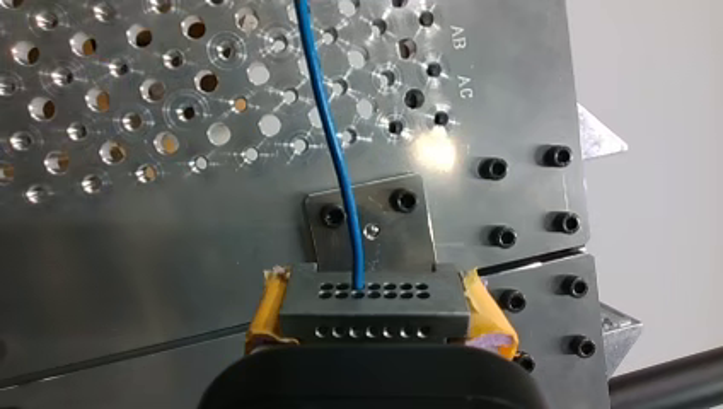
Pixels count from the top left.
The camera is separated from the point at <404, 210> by 21.0 centimetres.
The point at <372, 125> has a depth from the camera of 21.1 centimetres.
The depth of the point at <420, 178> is 21.3 centimetres.
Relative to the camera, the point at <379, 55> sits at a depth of 20.7 centimetres.
